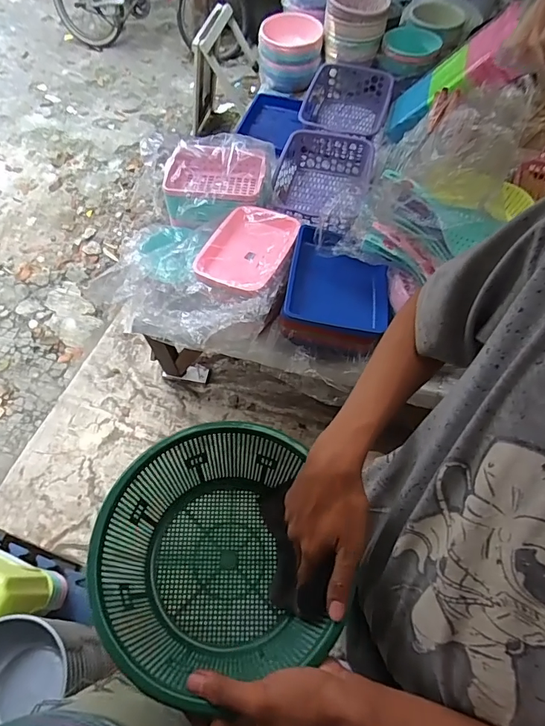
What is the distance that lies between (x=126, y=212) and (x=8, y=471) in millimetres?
1305

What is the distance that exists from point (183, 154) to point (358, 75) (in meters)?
0.882

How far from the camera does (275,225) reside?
1.252 metres

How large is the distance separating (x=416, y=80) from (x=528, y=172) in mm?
557

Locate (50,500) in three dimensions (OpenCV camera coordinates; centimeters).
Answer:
(-74.1, 45.8, 145.1)

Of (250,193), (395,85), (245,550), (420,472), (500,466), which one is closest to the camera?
(500,466)

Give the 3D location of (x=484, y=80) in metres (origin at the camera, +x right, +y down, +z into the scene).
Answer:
(0.628, -0.837, 1.289)

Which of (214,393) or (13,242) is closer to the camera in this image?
(214,393)

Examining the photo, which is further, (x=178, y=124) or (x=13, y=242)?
(x=178, y=124)

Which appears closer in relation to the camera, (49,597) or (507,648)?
(507,648)

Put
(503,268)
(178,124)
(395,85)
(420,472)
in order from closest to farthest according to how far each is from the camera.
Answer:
(503,268) → (420,472) → (395,85) → (178,124)

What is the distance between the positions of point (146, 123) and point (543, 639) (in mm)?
2748

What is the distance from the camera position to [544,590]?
0.277 meters

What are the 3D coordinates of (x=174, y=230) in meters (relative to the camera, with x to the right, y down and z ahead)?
(-0.295, -0.398, 1.309)

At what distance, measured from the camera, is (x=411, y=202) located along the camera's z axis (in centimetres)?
95.5

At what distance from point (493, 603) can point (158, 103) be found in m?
2.876

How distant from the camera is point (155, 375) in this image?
5.551 ft

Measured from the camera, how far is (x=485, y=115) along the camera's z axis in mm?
1270

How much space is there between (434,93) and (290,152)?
1.699ft

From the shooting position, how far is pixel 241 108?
2.400m

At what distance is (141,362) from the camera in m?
1.736

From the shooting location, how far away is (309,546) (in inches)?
16.61

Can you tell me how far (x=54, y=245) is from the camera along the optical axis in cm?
203.5
